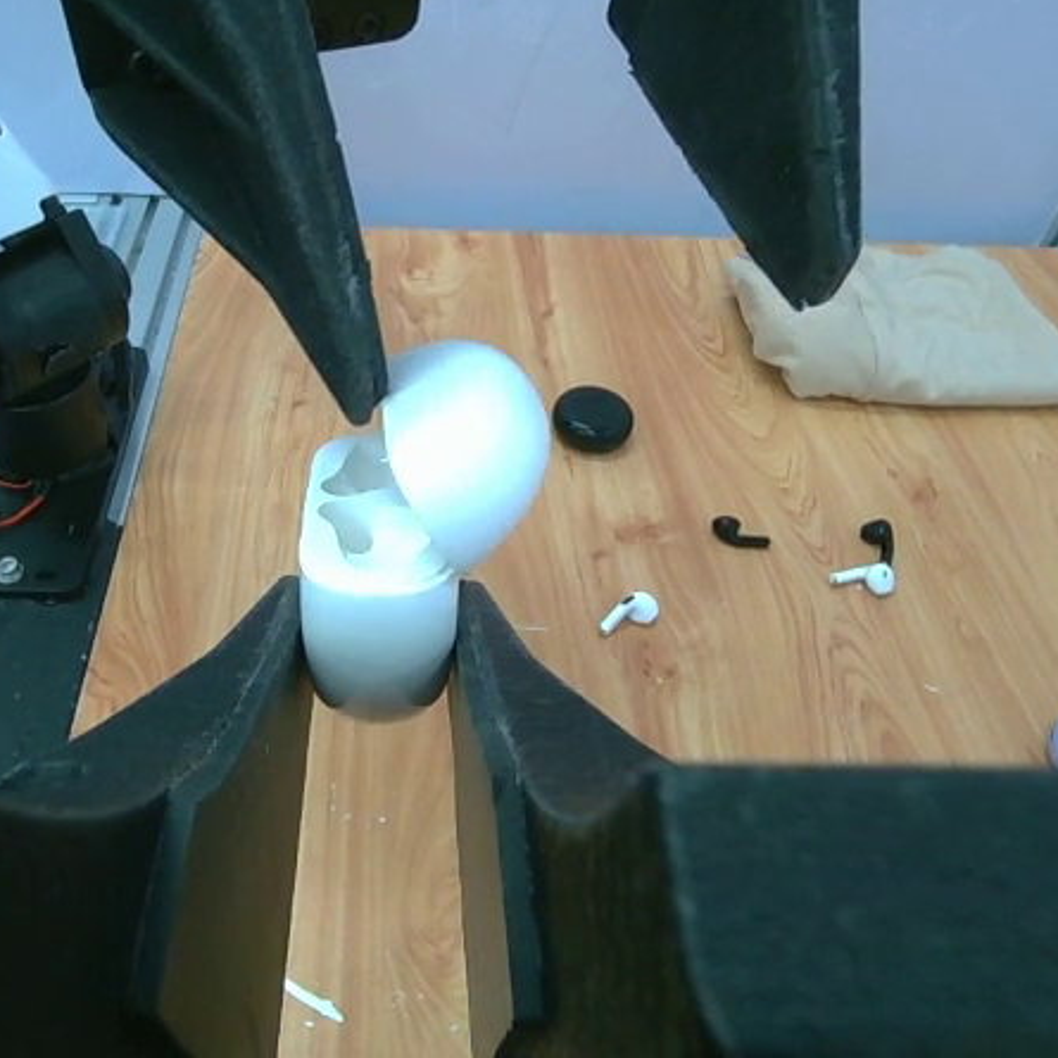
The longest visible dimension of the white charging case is 5.0 cm.
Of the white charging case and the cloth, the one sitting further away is the cloth.
